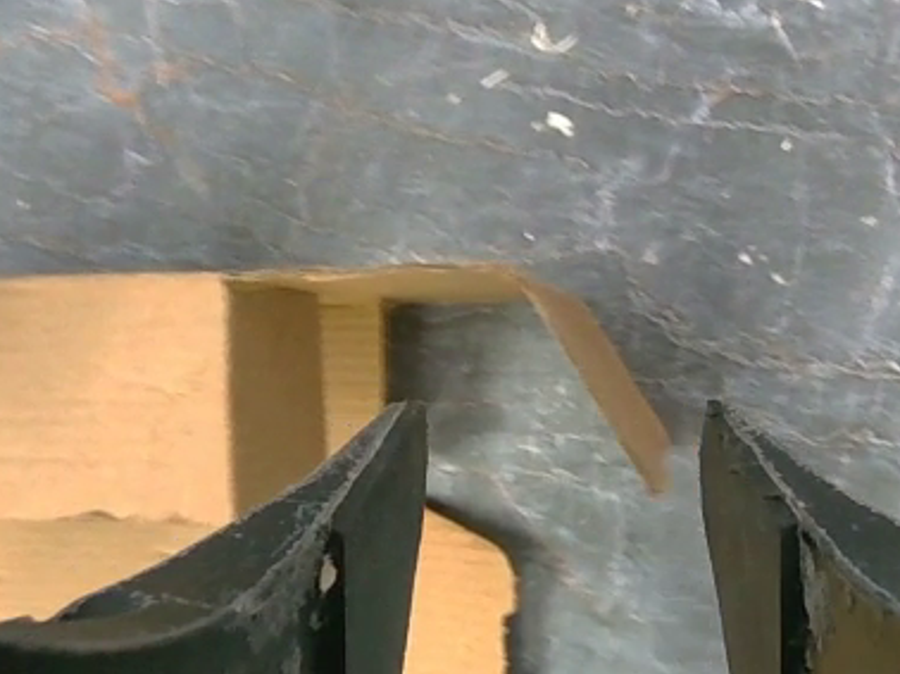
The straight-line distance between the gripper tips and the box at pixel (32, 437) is 0.110 m.
